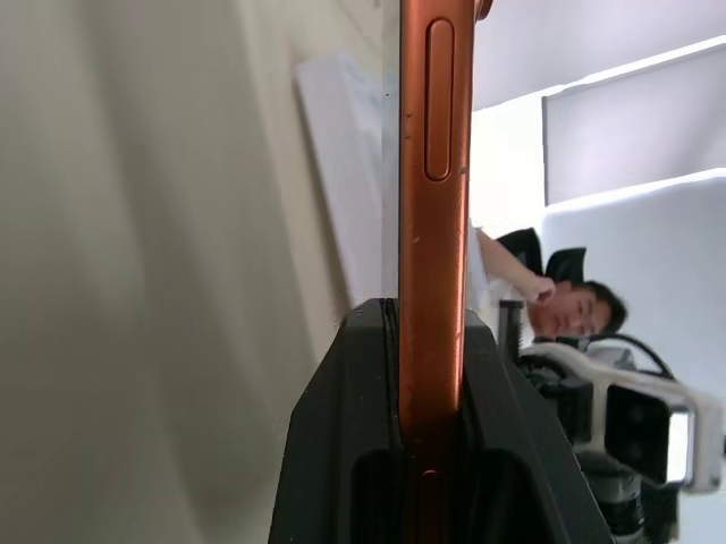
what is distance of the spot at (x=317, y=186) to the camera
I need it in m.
0.204 metres or so.
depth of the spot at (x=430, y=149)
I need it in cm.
It's roughly 6.2 centimetres from the lens.
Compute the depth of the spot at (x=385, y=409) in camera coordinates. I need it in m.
That's 0.062 metres.
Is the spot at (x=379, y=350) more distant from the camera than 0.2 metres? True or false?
false
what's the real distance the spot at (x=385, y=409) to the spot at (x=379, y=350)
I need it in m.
The distance is about 0.013 metres.
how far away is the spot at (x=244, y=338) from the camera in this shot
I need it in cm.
Around 13.2 centimetres.
